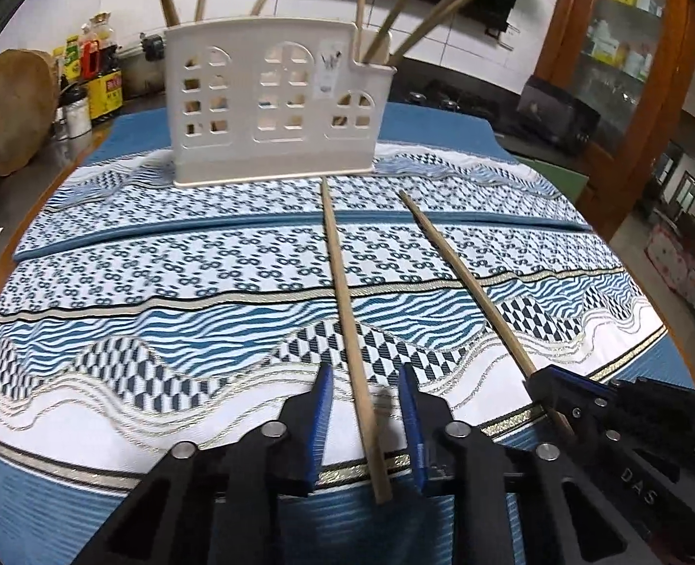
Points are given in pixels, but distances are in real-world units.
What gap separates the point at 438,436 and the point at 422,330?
3.71 inches

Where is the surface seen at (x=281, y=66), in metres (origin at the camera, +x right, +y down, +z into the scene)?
(-0.052, -0.161, 0.181)

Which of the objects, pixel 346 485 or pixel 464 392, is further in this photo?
pixel 464 392

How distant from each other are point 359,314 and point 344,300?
0.039 ft

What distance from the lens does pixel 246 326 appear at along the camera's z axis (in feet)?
0.496

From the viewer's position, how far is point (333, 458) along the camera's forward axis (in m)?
0.113

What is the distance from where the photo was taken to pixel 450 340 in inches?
6.45

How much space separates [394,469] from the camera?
0.112m

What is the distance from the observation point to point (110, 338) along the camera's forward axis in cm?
13.0

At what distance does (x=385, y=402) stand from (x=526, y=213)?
0.269 metres

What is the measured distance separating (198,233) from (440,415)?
191 mm

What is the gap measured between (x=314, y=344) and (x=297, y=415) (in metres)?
0.065

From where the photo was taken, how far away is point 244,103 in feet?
0.641

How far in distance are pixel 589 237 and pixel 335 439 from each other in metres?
0.396

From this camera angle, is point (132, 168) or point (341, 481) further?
point (132, 168)

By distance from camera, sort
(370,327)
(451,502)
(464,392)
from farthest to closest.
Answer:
(370,327), (464,392), (451,502)

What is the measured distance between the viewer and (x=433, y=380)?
145mm

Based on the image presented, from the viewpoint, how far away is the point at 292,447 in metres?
0.072

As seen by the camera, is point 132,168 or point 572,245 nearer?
point 132,168

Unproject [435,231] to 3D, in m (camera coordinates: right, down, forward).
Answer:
(0.069, -0.040, 0.227)

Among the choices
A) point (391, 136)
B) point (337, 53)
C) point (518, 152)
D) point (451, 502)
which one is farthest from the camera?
point (518, 152)

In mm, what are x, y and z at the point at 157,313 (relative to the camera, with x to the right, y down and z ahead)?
(-107, 16, 145)

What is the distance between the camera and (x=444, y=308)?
18.0 cm
